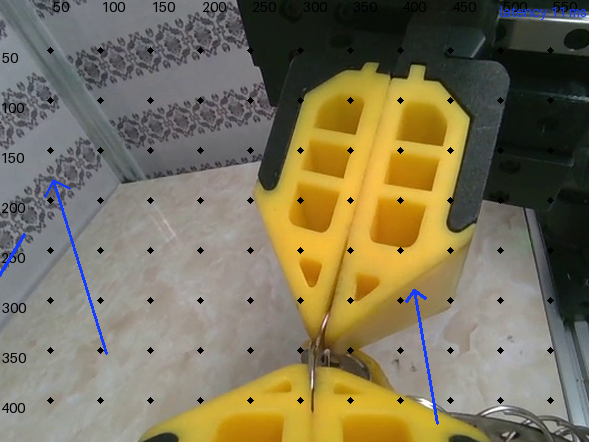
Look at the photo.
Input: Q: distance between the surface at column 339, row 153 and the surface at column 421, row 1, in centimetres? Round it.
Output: roughly 4 cm
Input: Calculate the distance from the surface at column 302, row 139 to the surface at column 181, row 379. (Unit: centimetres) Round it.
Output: roughly 42 cm
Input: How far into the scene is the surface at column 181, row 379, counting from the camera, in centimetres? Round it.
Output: roughly 46 cm
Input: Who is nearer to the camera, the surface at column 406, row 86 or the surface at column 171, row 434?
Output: the surface at column 171, row 434
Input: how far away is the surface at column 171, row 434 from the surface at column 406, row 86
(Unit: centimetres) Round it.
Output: roughly 8 cm
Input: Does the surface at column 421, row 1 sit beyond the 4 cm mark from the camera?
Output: yes
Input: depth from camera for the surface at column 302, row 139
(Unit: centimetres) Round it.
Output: roughly 10 cm
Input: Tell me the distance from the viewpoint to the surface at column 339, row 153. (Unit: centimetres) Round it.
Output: roughly 10 cm
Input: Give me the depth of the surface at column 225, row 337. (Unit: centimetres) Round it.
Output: roughly 48 cm
